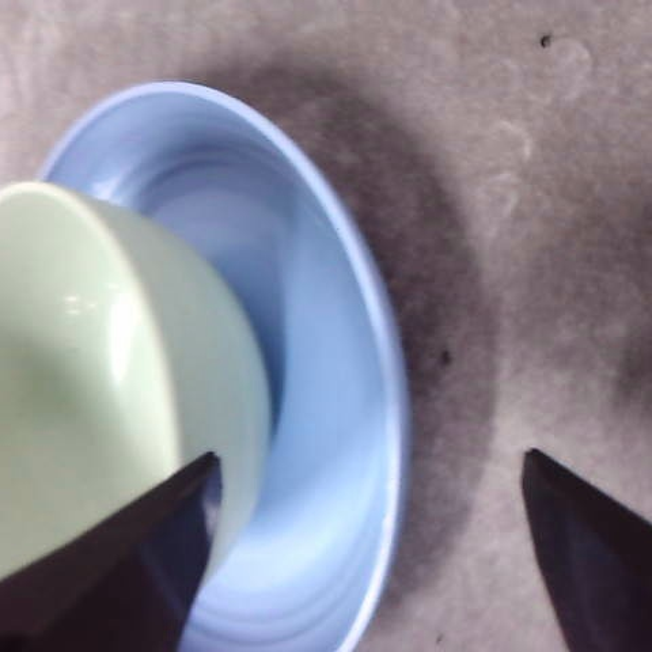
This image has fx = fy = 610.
left/right shift for the blue plate @ x=185, y=155:
Left by 6.3cm
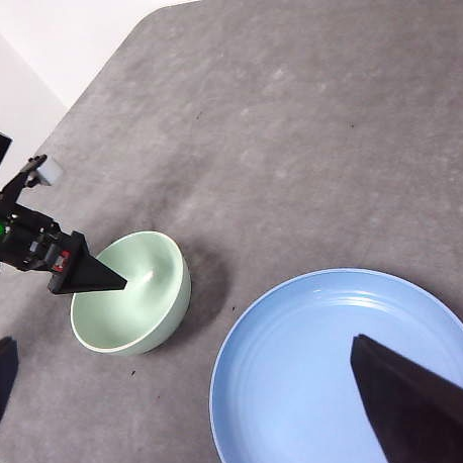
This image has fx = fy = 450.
left/right shift for the green bowl @ x=129, y=320:
Left by 5.9cm
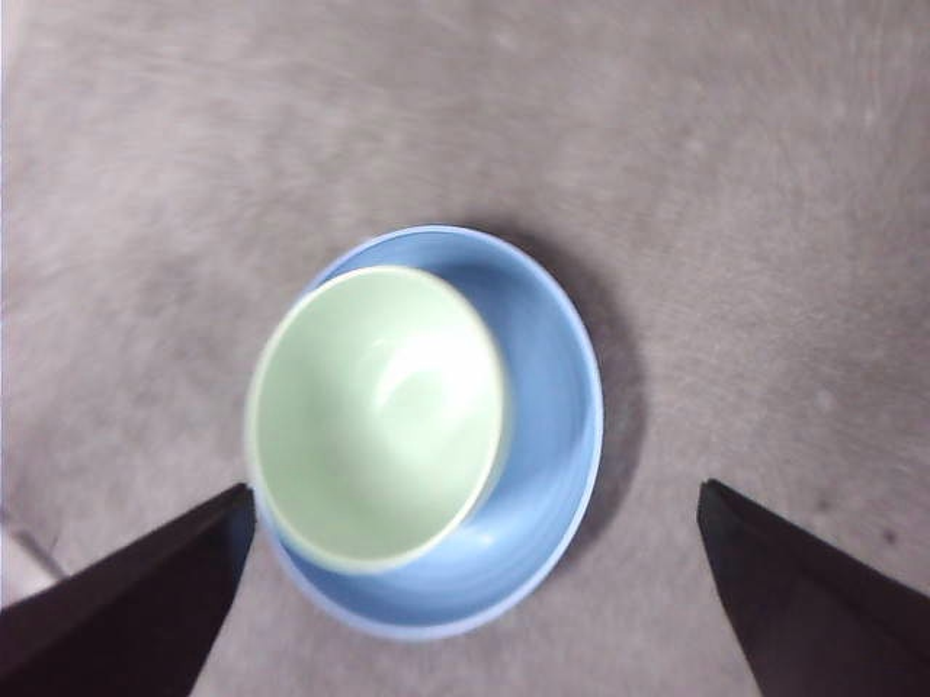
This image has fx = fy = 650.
left/right shift for the blue plate @ x=488, y=565:
Right by 0.5cm
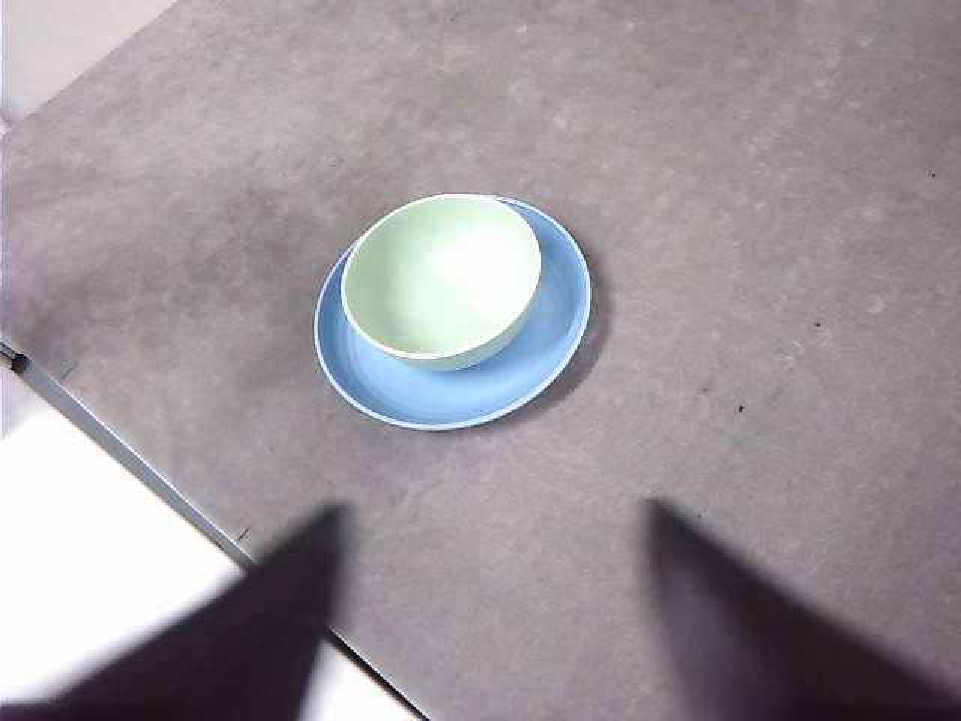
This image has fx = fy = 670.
left/right shift for the blue plate @ x=392, y=391:
Left by 7.0cm
